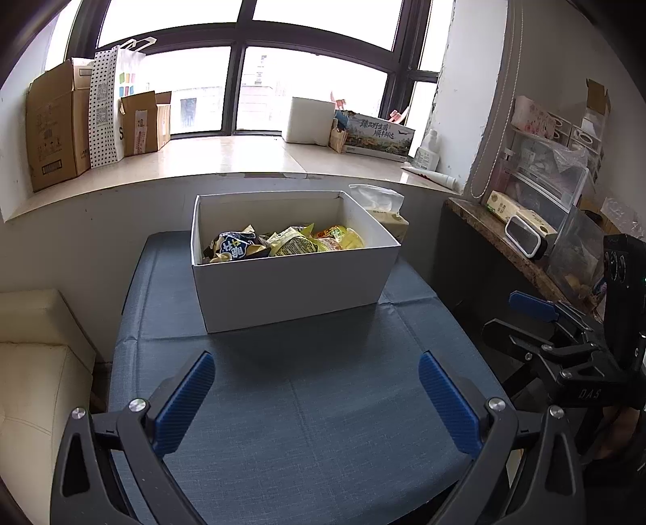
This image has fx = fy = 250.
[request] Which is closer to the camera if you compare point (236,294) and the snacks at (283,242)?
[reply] point (236,294)
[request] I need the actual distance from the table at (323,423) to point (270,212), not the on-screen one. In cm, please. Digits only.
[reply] 37.1
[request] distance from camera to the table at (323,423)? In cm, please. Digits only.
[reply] 25.6
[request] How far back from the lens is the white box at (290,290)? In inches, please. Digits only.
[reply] 12.8
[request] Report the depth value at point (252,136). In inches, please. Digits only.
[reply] 33.2
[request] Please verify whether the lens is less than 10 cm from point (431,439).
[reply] nope
